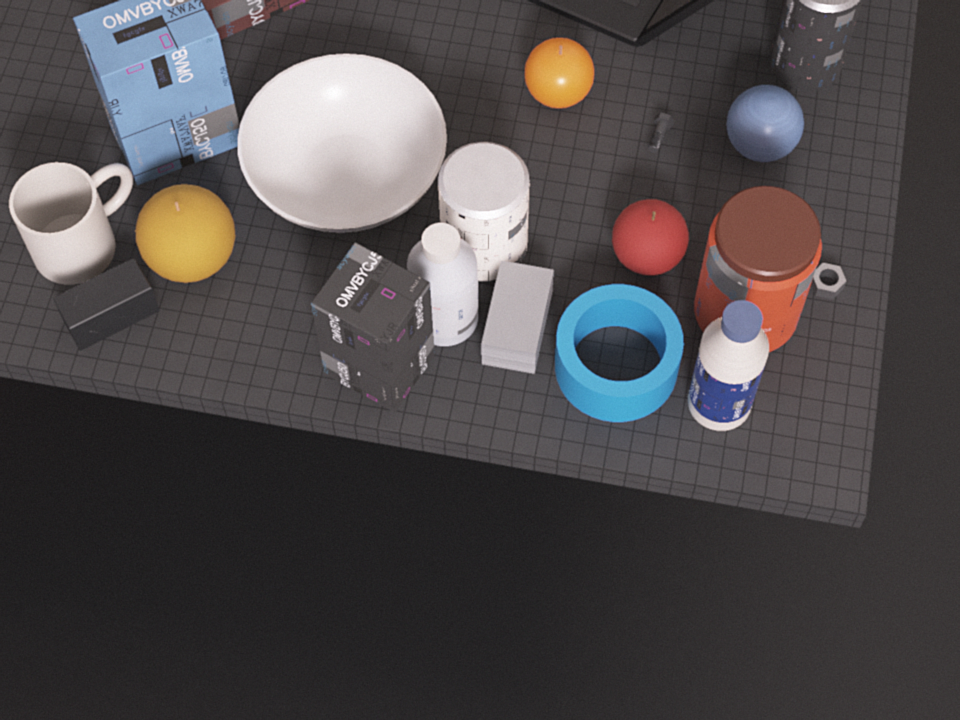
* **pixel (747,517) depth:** 2.36 meters
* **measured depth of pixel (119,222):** 1.51 meters
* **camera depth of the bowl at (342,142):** 1.54 meters
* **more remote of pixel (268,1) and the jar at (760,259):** Pixel (268,1)
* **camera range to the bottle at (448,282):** 1.37 meters
